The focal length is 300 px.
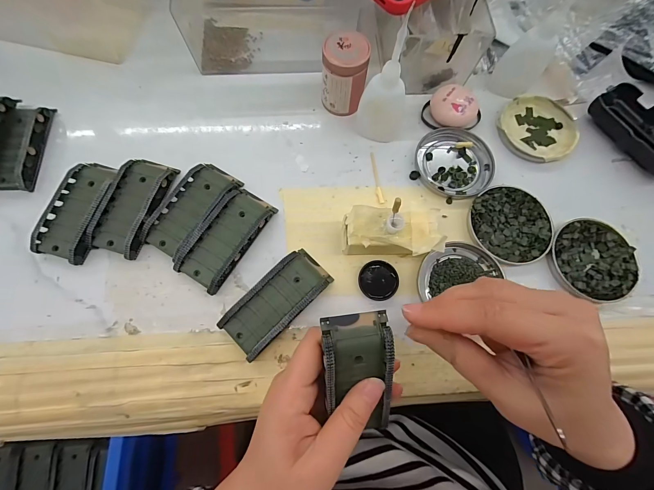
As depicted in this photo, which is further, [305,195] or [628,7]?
[628,7]

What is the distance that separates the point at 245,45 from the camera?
35.1 cm

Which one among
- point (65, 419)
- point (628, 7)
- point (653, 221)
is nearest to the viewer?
point (65, 419)

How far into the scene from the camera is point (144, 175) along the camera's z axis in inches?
11.39

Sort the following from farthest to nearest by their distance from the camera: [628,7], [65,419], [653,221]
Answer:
1. [628,7]
2. [653,221]
3. [65,419]

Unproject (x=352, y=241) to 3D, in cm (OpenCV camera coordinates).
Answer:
(2.1, -0.3, 25.5)

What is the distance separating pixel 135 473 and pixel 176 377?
241 mm

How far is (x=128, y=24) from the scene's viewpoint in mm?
346

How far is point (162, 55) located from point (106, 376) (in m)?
0.365

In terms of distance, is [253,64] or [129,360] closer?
[129,360]

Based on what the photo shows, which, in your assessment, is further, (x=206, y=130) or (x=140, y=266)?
(x=206, y=130)

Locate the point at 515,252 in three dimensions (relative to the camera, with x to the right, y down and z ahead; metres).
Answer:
(0.178, 0.007, 0.283)

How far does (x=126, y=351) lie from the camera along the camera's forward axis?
0.250 meters

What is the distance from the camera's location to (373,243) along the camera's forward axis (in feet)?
0.830

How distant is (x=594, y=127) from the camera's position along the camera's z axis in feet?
1.090

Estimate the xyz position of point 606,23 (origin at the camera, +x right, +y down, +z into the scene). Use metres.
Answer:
(0.320, -0.253, 0.343)

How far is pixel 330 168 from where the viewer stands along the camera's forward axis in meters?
0.311

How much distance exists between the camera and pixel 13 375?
245mm

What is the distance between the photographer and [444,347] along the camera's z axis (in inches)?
6.84

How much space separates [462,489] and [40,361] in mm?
350

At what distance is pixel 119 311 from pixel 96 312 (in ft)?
0.063

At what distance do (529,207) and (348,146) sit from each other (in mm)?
190

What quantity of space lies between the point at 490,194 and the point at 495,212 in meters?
0.020
